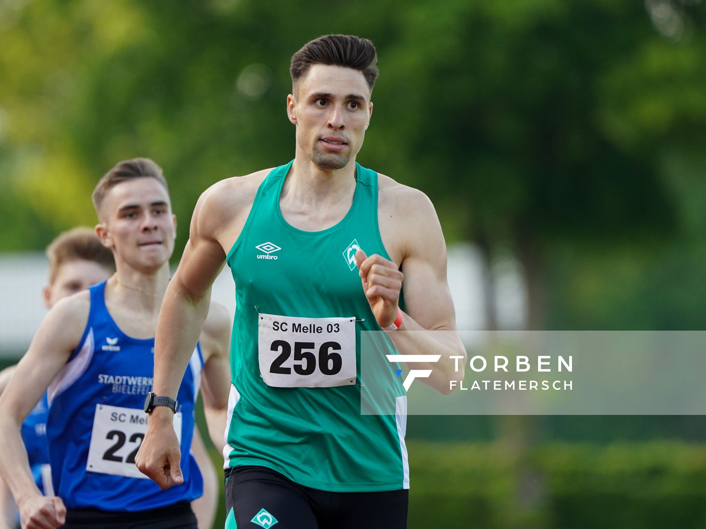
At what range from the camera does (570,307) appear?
7710 cm

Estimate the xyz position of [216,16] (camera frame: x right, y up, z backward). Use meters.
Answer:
(-1.74, 3.16, -27.18)

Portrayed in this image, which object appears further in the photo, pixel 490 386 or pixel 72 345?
pixel 490 386

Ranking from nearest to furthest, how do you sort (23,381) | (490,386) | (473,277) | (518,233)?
(23,381)
(518,233)
(490,386)
(473,277)

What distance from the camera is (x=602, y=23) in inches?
1018

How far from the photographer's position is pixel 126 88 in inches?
1081

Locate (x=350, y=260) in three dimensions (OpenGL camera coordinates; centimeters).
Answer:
(-1, 1, -720)

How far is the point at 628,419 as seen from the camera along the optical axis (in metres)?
60.2

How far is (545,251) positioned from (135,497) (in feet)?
70.5

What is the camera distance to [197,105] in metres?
27.5

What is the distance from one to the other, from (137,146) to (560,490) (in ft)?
25.2

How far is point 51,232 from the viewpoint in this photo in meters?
76.0

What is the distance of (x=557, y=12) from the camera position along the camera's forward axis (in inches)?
942

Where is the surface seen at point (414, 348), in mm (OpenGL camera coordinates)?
(191, -262, -6667)

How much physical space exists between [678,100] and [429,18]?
2.93 m

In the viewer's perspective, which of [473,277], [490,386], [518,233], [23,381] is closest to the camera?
[23,381]

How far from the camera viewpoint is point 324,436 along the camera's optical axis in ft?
23.8

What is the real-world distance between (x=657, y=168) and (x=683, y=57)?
14.7ft

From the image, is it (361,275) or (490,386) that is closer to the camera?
(361,275)

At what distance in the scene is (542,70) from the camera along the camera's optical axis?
82.5 feet

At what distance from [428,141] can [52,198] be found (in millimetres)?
16291

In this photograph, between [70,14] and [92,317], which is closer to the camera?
[92,317]

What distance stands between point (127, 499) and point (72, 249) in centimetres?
315
